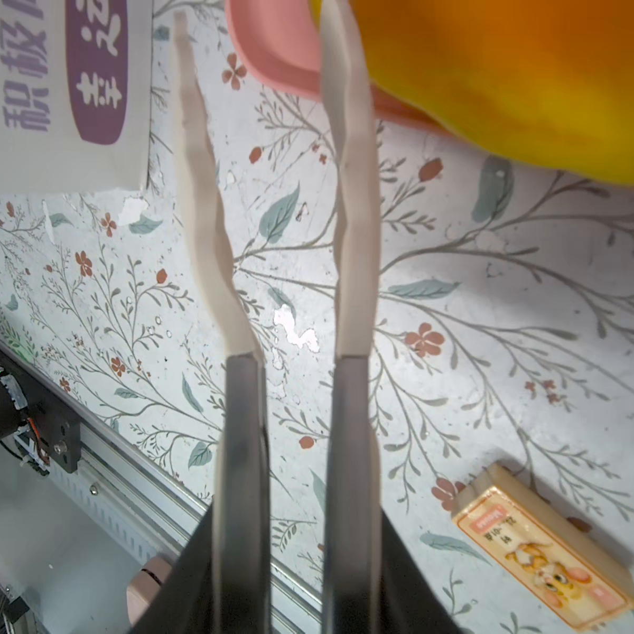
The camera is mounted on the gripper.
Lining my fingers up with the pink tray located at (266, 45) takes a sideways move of 1.1cm left.
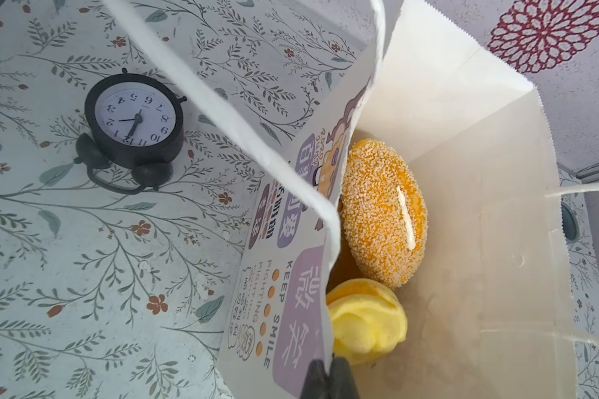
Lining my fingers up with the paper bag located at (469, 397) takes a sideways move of 8.1cm right.
